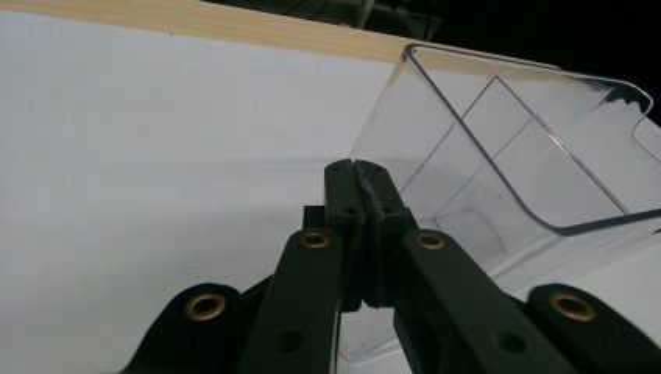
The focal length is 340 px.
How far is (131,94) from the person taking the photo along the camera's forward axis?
186mm

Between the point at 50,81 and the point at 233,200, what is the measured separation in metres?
0.11

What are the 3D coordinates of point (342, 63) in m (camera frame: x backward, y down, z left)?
(-0.283, -0.104, -0.010)

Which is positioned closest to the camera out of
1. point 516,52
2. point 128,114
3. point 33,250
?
point 33,250

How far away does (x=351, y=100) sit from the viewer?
255 millimetres

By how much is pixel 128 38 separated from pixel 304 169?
0.14 m

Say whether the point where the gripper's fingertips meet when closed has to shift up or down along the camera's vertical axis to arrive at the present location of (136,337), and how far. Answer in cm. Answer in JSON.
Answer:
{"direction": "down", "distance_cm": 4.5}

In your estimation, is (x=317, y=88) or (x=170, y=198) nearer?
(x=170, y=198)

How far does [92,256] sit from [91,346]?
3.4 cm

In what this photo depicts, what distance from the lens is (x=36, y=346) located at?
10.7 cm

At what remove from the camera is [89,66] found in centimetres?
18.8

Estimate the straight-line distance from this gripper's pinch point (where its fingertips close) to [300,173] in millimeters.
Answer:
85

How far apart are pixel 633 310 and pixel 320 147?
227 millimetres

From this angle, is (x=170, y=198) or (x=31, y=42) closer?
(x=170, y=198)

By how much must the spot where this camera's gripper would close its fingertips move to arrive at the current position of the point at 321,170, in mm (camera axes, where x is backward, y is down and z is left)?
(-87, -17, 15)

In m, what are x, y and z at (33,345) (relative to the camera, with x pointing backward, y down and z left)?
(-0.108, 0.050, 0.095)

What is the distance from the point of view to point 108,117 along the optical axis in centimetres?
17.1

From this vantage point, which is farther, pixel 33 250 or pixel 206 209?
pixel 206 209

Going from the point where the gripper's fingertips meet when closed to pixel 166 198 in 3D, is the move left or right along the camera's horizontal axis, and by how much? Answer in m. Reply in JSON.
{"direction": "left", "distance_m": 0.085}

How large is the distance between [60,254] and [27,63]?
117mm

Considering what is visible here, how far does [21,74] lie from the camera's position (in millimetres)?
169

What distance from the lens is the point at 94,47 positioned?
19.8 cm

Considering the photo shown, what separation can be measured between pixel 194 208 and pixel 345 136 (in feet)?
0.36

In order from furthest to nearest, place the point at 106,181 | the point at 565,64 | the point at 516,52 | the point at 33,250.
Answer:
the point at 516,52, the point at 565,64, the point at 106,181, the point at 33,250

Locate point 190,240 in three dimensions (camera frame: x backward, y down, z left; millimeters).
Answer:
(-146, 23, 61)

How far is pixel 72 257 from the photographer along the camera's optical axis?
126 mm

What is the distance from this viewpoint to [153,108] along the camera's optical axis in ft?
0.61
